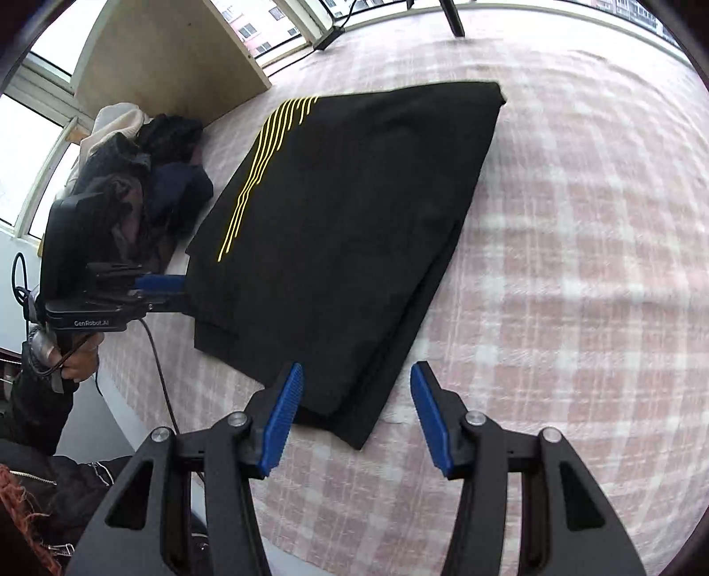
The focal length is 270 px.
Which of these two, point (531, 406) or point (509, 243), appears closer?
point (531, 406)

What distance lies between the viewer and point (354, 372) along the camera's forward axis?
0.157 metres

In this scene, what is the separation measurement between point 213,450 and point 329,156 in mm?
210

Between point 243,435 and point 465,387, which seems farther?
point 465,387

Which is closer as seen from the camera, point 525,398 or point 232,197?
point 525,398

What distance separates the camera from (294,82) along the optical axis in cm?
31.7

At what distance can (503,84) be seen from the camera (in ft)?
0.544

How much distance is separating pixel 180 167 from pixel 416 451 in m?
0.424

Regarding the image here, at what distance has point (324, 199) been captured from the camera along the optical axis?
192 mm

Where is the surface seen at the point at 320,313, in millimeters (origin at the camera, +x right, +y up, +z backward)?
(-22, -11, -175)

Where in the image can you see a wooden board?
(169, 58)

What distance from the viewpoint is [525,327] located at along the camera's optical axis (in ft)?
0.430

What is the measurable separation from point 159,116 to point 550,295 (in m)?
0.602

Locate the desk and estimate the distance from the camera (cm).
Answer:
(576, 248), 12.3 cm

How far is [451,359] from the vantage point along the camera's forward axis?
146 mm

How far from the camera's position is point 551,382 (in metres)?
0.116

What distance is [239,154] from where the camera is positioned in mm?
317

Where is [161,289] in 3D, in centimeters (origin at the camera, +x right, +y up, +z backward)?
(-18.9, 0.7, -21.8)

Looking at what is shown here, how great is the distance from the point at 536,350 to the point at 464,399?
0.163ft
